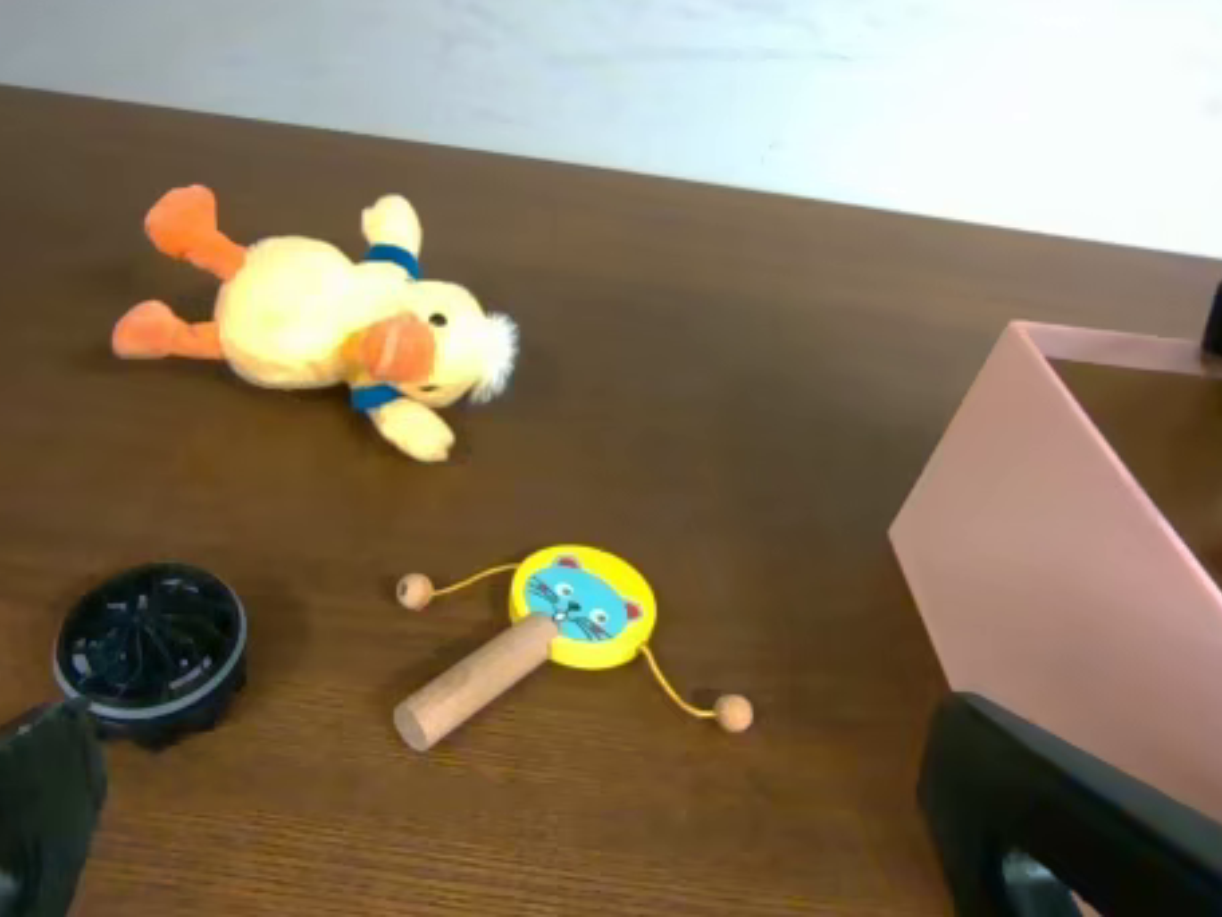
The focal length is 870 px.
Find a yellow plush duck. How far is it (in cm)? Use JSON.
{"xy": [328, 323], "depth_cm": 33.7}
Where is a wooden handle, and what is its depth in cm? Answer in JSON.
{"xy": [456, 693], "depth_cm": 25.1}
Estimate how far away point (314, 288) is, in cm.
33.6
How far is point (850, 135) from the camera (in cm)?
57.5
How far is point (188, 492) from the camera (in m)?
0.320
